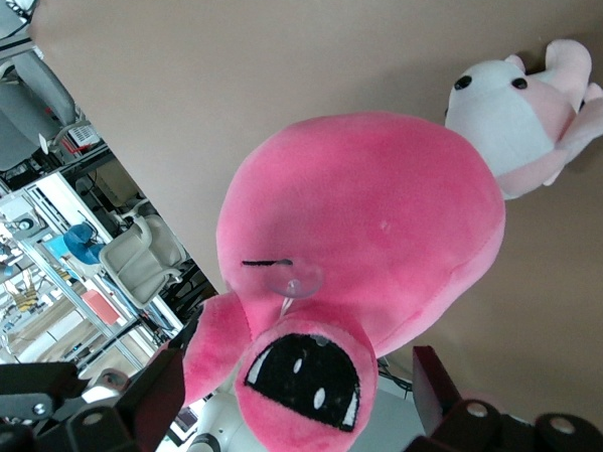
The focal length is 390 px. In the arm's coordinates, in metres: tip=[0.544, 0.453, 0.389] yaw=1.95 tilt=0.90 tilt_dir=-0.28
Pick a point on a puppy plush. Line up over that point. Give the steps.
Puppy plush: at (518, 120)
Going straight down, the gripper lands at: (298, 353)
Offset right in the picture ≈ 0.018 m
Offset up in the picture ≈ -0.001 m
Picture right, in the arm's axes = (cos(yaw), sin(yaw)) = (cos(1.95), sin(1.95)) = (-0.370, 0.929)
Picture up, in the arm's axes = (-sin(yaw), cos(yaw)) = (-0.929, -0.370)
Move = offset right × picture right + offset up × picture up = 0.018 × (-0.370, 0.929) + (-0.001) × (-0.929, -0.370) = (-0.006, 0.017) m
Goal = tip + move = (0.544, 0.453) + (-0.006, 0.017) = (0.538, 0.470) m
Length of the move = √((-0.006)² + 0.017²) = 0.018 m
Lined up before the move (within 0.02 m)? 0.018 < 0.02, so yes
